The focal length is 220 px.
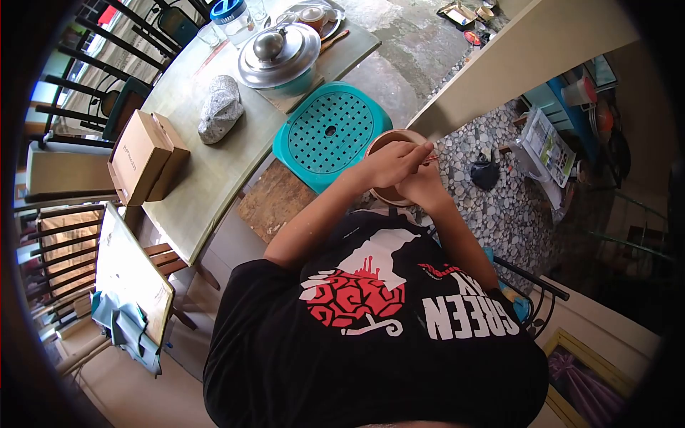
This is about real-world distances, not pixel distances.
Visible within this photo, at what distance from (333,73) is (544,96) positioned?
4.777 feet

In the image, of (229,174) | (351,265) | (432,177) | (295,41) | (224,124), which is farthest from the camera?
(229,174)

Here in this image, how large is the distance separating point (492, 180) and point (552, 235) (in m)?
1.165

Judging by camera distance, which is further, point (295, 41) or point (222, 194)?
point (222, 194)

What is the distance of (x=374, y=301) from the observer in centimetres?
20.9

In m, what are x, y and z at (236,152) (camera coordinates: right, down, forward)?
(-0.393, -0.193, 0.663)

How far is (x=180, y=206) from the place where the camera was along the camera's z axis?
2.225 feet

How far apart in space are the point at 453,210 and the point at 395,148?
161 millimetres

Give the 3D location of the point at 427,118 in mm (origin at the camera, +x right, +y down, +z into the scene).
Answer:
(326, -382, 832)

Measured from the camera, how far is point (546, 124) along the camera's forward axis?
1.167m

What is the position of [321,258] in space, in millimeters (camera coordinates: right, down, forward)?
(-45, 77, 327)

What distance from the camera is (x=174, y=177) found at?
0.656m

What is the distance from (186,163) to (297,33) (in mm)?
615

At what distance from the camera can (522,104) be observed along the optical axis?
4.886 ft

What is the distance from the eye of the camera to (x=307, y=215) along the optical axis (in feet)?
1.098

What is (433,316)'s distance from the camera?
191 mm

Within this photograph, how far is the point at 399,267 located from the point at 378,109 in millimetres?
473

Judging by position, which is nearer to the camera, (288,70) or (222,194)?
(288,70)

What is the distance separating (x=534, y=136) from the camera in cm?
114.4

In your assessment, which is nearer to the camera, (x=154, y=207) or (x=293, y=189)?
(x=154, y=207)

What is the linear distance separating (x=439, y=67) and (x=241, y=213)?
1.836m

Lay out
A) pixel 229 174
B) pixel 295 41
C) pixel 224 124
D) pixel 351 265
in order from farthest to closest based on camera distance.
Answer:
pixel 229 174 > pixel 224 124 > pixel 295 41 > pixel 351 265

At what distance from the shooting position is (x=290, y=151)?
0.586 meters
